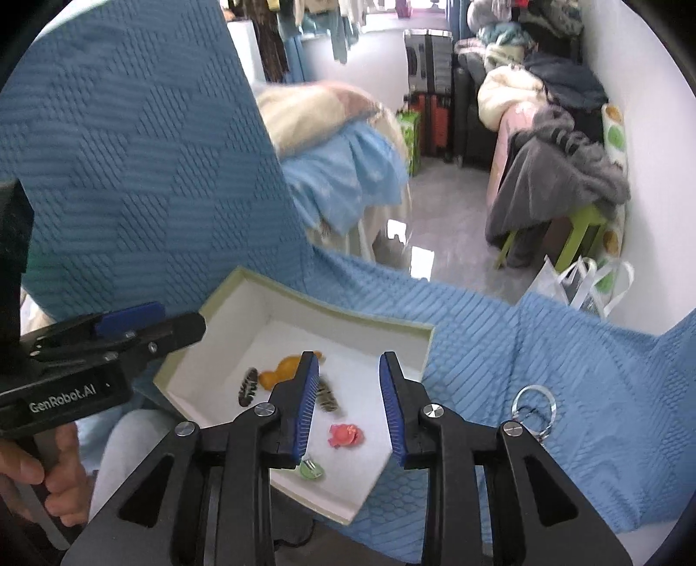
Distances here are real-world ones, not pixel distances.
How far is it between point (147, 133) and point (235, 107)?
0.116 meters

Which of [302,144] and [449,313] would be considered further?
[302,144]

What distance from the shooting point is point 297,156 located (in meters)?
0.424

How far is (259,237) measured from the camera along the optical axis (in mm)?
348

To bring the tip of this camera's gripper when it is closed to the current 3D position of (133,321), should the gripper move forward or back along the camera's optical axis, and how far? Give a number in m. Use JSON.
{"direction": "forward", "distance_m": 0.019}

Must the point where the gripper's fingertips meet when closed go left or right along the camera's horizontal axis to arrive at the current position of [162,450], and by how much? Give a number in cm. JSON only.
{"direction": "left", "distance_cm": 5.1}

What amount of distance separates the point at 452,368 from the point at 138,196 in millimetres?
402

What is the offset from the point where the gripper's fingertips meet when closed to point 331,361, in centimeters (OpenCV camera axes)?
(-2.0, 5.6, 20.4)

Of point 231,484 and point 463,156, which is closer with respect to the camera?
point 231,484

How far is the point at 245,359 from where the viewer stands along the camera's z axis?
0.350 metres

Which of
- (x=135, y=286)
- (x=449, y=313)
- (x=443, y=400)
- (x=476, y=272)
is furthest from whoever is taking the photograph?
(x=476, y=272)

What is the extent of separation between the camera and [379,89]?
167.4cm

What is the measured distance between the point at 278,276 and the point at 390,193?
0.416m

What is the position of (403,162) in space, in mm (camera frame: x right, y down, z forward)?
(162, -357, 676)

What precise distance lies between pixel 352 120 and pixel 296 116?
0.545ft

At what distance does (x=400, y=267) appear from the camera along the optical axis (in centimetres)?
99.1

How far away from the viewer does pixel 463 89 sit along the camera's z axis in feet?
3.289

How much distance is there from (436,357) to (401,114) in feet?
4.232

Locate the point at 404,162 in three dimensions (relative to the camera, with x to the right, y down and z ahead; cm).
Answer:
(18.0, -38.6, 73.3)

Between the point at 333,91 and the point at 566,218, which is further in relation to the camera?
the point at 566,218

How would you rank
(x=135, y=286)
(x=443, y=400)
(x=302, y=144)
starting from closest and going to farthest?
1. (x=135, y=286)
2. (x=443, y=400)
3. (x=302, y=144)

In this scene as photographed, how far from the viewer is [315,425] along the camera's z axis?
28.2 centimetres

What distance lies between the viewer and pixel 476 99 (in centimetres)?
101.0

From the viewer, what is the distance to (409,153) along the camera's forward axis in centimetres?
126.7

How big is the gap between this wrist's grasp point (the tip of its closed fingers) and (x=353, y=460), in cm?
19.5

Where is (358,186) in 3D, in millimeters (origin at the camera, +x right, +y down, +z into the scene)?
(28, -228, 557)

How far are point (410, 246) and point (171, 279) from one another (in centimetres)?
93.7
